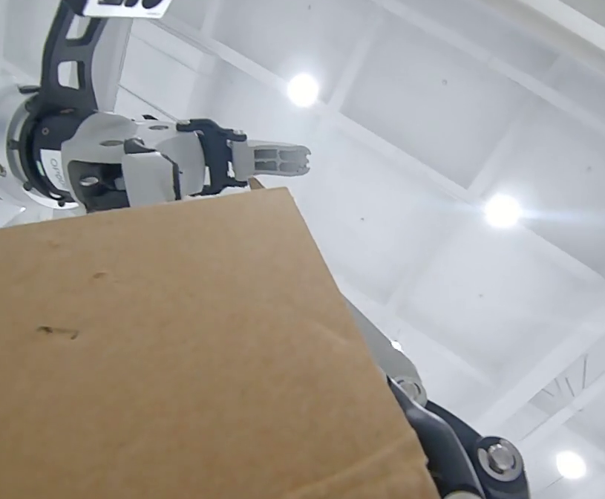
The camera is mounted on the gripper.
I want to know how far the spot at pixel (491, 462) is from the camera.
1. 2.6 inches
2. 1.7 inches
1. 2.6 inches
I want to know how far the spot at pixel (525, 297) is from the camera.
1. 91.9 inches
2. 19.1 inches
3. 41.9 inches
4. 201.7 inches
4. 201.7 inches
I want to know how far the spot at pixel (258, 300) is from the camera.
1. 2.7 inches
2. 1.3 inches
1. 2.7 inches
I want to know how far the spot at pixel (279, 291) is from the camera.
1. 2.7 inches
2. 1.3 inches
1. 2.7 inches
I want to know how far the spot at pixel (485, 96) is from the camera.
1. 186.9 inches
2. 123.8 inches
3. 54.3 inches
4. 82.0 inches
1. 186.9 inches
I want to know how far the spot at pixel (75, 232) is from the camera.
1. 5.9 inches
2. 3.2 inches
2. 3.2 inches
